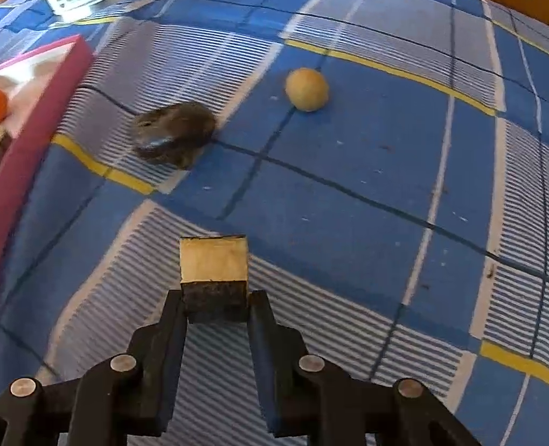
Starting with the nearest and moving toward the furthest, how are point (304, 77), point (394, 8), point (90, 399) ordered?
point (90, 399) → point (304, 77) → point (394, 8)

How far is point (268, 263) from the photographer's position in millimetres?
148

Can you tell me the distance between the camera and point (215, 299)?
0.109 metres

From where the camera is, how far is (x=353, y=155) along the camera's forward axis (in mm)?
175

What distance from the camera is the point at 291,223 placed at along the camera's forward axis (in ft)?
0.517

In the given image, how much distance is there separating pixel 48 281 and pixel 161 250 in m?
0.065

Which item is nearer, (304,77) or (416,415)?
(416,415)

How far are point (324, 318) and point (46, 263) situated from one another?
0.141 m

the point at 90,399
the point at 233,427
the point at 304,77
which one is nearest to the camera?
the point at 90,399

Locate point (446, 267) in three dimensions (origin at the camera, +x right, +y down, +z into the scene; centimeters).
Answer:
(8.3, 2.1, 14.3)

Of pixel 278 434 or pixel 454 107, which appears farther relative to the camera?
pixel 454 107

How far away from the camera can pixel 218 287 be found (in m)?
0.108

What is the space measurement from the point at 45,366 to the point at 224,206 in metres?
0.122

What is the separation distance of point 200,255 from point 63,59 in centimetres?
21.0

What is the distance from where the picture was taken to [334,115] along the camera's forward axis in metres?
0.189

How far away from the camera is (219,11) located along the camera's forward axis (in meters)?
0.251

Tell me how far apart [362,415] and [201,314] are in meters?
0.067

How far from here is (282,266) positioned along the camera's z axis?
0.484ft

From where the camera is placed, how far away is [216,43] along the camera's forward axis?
0.229 metres

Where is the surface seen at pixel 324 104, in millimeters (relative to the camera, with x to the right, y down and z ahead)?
(32, -71, 193)

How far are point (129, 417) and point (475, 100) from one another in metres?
0.251

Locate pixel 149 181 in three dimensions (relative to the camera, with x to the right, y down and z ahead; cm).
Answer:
(-6.8, -2.3, 17.1)

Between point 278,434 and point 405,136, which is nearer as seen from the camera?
point 278,434
